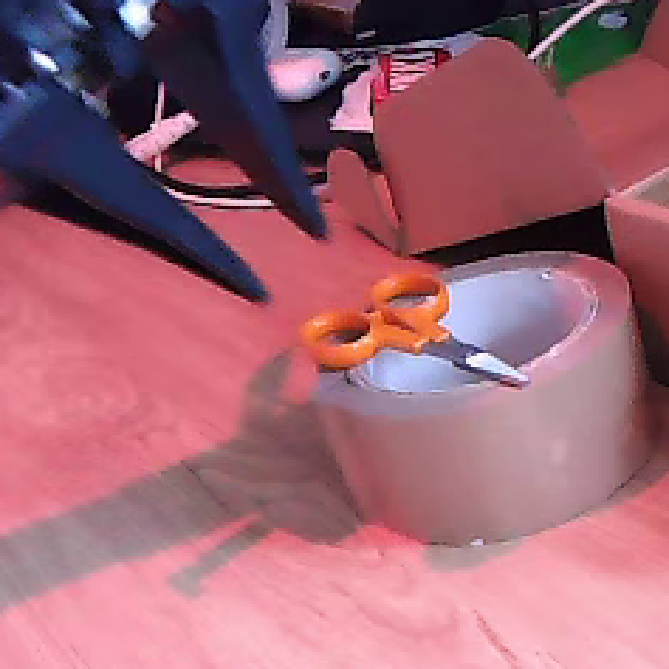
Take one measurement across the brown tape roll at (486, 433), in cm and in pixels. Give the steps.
True size ≈ 10.2 cm
Edges: (334, 455), (639, 353)
Apparent size = √((639 - 334)² + (455 - 353)²) = 322 px
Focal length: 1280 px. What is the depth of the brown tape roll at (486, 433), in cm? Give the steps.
Depth = focal length × true size / apparent size = 1280 × 10.2 / 322 = 40.5 cm
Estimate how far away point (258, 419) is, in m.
0.516
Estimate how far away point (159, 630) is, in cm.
41.3
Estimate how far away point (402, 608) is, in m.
0.388
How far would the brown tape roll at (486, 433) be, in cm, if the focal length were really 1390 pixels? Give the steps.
Depth = focal length × true size / apparent size = 1390 × 10.2 / 322 = 44.0 cm
